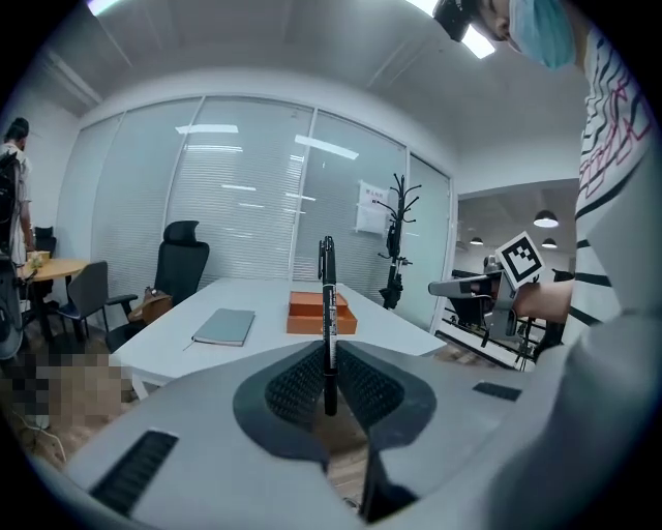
how far away is point (258, 336) from the camera in this shot -> 0.44 meters
how far away is the black pen at (329, 301) from the camera in this shot -> 0.12 meters
how far away is point (414, 215) from the camera in this shot -> 1.72 meters
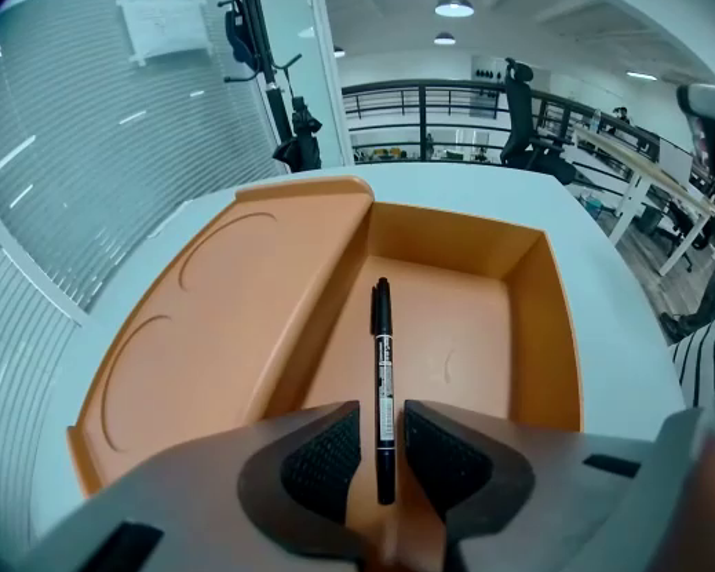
how far away is point (363, 186) from the camera in this shot -> 0.15 meters
how far away is the black marker pen at (380, 381) from the camera in this shot -> 0.12 meters
how far away is point (471, 392) from the camera in this shot -> 0.11 meters
